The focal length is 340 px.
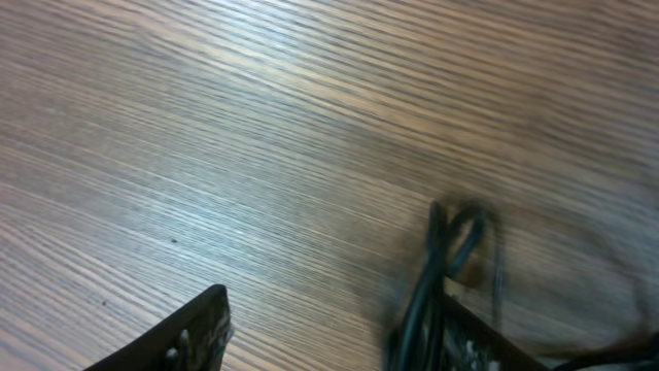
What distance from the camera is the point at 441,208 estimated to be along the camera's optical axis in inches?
5.32

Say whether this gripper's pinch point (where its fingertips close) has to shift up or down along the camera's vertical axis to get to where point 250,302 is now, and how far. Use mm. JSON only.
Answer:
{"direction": "down", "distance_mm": 26}

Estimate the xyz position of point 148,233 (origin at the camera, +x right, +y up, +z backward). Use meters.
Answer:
(-0.095, -0.025, -0.174)

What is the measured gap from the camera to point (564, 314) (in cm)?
13.5

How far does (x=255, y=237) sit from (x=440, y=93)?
103 mm

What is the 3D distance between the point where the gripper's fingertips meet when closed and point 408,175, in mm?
64

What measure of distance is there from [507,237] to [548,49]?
70mm

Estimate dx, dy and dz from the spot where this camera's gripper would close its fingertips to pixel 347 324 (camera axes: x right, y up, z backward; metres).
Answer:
(0.009, -0.033, -0.065)

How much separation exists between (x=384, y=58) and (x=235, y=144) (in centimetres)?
7.3

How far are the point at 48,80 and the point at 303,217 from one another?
14.4 centimetres

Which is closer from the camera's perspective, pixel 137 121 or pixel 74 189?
pixel 137 121

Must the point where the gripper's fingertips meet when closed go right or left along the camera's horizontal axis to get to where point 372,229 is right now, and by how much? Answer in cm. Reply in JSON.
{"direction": "right", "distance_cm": 1.9}

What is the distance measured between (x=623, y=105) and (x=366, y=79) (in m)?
0.088

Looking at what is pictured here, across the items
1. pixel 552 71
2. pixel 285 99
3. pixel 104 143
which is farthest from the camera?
pixel 104 143

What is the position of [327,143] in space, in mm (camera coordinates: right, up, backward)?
(-1, 18, -139)

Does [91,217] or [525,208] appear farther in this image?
[91,217]

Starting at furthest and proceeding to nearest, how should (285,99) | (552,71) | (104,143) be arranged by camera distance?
(104,143)
(285,99)
(552,71)

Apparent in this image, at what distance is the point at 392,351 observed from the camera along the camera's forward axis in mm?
158

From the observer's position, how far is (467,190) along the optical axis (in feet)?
0.430

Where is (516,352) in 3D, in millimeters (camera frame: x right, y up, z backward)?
(34, -30, -60)

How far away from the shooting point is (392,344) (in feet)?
0.516

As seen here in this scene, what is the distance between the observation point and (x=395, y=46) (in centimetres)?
12.3

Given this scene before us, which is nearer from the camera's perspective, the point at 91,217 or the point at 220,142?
the point at 220,142

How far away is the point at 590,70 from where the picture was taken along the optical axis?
111 millimetres

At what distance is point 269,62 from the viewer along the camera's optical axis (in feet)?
0.445

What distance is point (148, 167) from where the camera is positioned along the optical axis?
0.536 feet
